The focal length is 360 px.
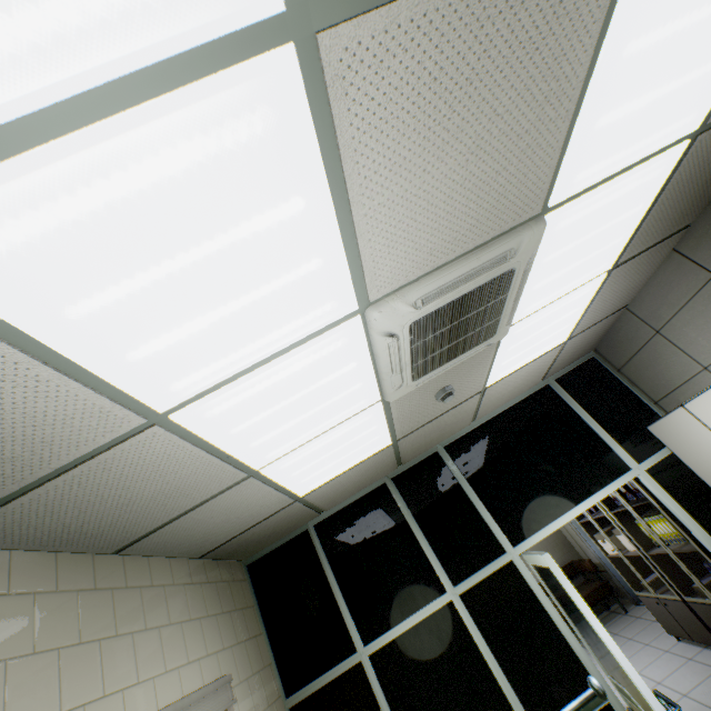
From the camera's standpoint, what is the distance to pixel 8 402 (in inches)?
43.4

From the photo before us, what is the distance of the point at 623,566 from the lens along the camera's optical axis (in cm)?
537

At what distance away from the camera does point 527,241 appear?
1732mm

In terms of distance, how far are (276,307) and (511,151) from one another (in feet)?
3.47

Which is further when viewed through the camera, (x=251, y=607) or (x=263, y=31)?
(x=251, y=607)

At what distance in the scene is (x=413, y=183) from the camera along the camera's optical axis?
48.3 inches

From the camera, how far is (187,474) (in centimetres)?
194

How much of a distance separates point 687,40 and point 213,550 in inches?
166

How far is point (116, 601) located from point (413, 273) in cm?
252

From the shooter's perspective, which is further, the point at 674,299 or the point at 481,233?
the point at 674,299

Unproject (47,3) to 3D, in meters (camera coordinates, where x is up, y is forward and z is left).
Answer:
(0.59, 0.59, 0.51)

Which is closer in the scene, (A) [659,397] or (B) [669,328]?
(B) [669,328]

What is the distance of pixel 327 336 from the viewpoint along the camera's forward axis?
1.62 m

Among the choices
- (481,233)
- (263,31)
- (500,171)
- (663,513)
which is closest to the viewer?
(263,31)

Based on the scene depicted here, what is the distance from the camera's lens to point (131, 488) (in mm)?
1777

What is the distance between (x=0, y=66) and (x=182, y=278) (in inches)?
21.2

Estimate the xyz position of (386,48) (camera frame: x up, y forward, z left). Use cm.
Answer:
(76, 88, -8)

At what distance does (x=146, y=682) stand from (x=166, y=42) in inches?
114

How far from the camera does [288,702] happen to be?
320 centimetres

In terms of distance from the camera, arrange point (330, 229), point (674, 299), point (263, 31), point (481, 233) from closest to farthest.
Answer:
point (263, 31)
point (330, 229)
point (481, 233)
point (674, 299)

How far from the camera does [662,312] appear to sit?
3379 mm

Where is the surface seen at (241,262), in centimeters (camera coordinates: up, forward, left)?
(30, 113, 36)

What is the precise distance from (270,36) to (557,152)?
48.4 inches
